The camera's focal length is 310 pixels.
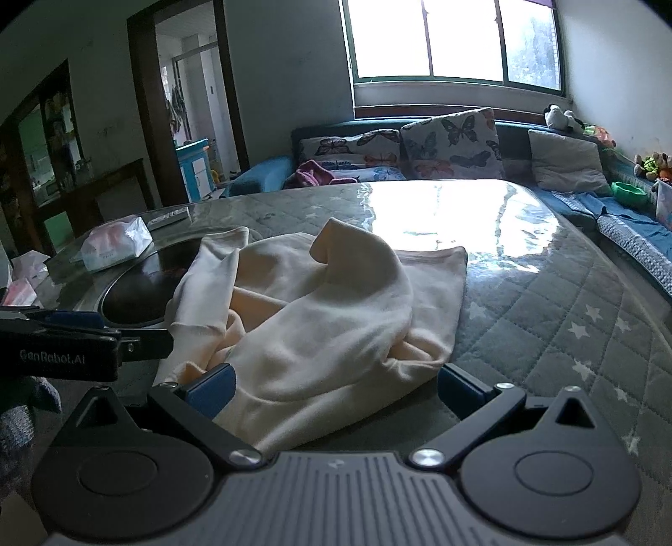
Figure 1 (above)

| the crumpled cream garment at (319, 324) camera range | 24 centimetres |
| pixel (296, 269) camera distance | 34 centimetres |
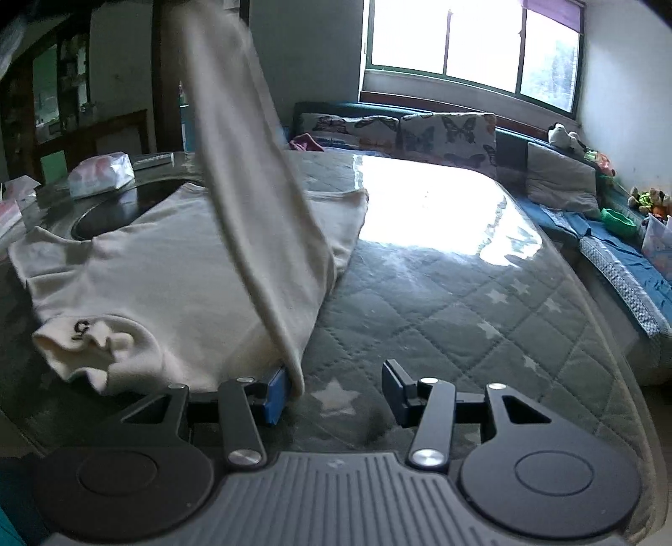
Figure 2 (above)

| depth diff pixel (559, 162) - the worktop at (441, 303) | 128 centimetres |
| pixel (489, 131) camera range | 155 centimetres |
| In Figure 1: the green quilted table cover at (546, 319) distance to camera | 24 centimetres |
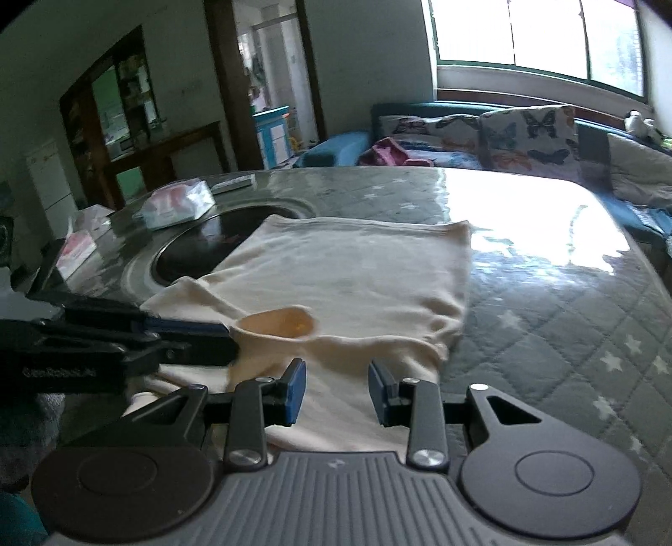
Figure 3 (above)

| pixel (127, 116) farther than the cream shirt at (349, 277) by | 216 centimetres |
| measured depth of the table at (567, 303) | 23 centimetres |
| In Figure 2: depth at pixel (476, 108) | 211 centimetres |
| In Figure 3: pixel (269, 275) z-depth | 32 centimetres |
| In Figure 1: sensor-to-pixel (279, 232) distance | 46 centimetres |
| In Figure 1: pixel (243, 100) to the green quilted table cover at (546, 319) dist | 217 centimetres |
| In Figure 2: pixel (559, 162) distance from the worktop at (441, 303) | 205 centimetres |
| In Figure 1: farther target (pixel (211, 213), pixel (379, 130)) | pixel (379, 130) |
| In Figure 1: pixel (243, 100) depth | 177 centimetres |
